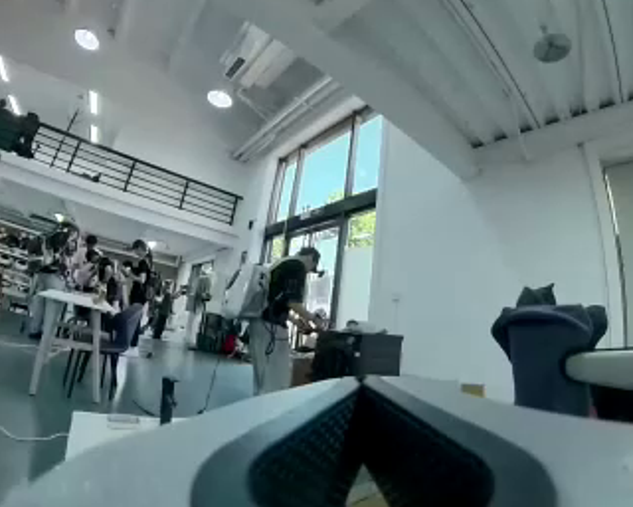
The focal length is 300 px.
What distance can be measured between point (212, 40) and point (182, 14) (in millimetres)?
783

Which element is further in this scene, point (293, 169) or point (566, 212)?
point (293, 169)

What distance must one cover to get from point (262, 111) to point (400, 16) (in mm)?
5344

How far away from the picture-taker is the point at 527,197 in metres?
2.156

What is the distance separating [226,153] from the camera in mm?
7222

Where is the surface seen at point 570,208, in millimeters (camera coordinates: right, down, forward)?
(1999, -335, 1854)

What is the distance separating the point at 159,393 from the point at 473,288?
309.8cm

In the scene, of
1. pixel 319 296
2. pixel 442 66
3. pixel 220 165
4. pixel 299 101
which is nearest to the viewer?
pixel 442 66

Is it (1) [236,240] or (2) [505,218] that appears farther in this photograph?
(1) [236,240]

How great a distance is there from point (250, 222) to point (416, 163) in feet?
14.030

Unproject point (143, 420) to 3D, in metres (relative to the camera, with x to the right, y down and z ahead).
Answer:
(-0.566, 0.540, 0.848)

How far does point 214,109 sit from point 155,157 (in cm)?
185.7

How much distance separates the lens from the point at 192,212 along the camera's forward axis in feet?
21.931

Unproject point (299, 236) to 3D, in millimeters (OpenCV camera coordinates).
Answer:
(-309, -305, 5426)

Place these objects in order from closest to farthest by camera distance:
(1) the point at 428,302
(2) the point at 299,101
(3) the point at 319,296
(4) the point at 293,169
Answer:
(1) the point at 428,302 < (3) the point at 319,296 < (2) the point at 299,101 < (4) the point at 293,169

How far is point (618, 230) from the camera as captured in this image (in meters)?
1.636

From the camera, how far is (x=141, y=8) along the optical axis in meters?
4.465

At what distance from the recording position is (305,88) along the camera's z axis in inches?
217.74

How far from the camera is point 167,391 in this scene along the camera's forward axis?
3.033 ft

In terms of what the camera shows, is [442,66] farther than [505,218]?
No

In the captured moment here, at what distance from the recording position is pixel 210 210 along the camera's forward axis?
7.012 m

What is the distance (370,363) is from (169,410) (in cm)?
164.3

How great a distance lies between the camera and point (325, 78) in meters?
4.596
